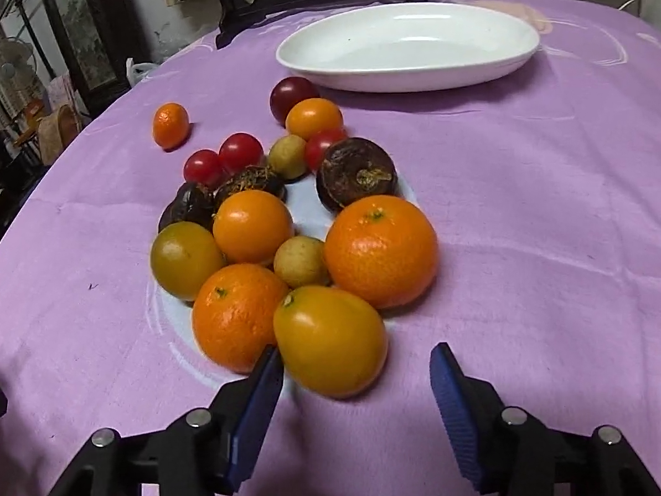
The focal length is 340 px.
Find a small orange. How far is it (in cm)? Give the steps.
Pixel: (252, 221)
Endpoints: (227, 258), (275, 196)
Size in pixels = √((275 - 227)² + (258 - 196)²) = 78 px
Physical size ≈ 3.6 cm
Depth = focal length · physical size / size in pixels = 340 · 3.6 / 78 = 15.7 cm
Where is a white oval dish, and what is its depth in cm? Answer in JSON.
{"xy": [393, 46], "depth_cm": 30.7}
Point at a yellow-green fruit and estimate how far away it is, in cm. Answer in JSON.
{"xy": [298, 264], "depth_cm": 13.6}
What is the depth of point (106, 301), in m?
0.174
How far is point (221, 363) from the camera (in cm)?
12.4
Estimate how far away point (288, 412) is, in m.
0.121
